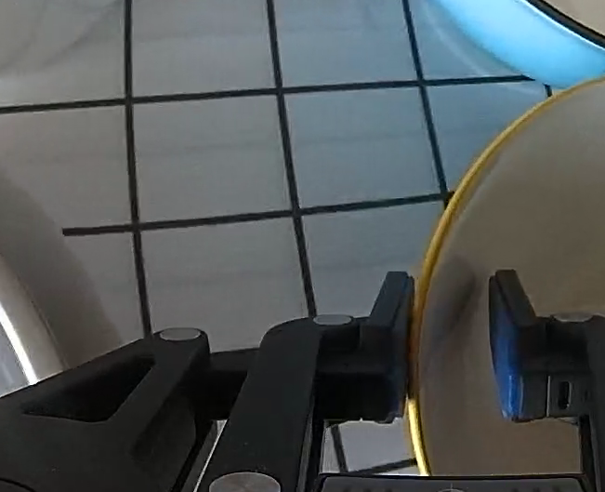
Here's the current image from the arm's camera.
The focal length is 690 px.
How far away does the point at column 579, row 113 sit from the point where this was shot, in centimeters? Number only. 14.9
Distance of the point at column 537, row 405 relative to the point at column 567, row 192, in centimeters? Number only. 7.1
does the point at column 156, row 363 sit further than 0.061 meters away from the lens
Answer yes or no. Yes.
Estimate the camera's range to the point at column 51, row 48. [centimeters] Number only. 19.7
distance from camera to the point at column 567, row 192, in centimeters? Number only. 15.9
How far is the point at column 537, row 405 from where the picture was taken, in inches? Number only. 4.2
